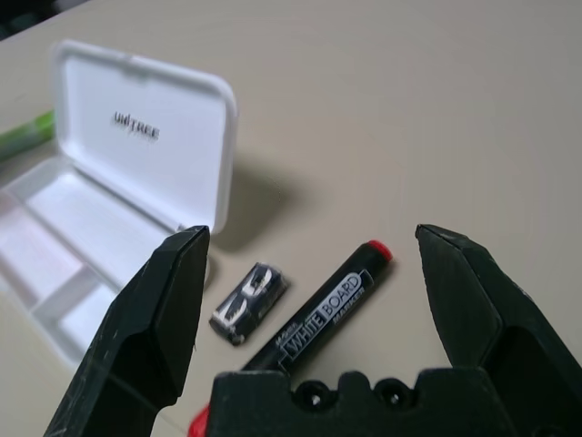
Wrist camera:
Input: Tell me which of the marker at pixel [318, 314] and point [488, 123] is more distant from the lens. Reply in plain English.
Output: Between the marker at pixel [318, 314] and point [488, 123], the greater distance from the camera belongs to point [488, 123].
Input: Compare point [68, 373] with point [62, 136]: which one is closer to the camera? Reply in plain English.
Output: In the comparison between point [68, 373] and point [62, 136], the closer to the camera is point [68, 373].
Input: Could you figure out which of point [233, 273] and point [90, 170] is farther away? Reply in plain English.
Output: Between point [90, 170] and point [233, 273], the one that lies farther from the camera is point [90, 170].
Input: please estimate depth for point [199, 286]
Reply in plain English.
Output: From where the picture was taken, point [199, 286] is about 4.2 inches away.
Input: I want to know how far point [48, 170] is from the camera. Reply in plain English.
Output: From the viewpoint of this photo, point [48, 170] is 12.1 inches away.
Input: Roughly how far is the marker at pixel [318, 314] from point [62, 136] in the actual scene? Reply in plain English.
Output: The distance of the marker at pixel [318, 314] from point [62, 136] is about 11.1 inches.
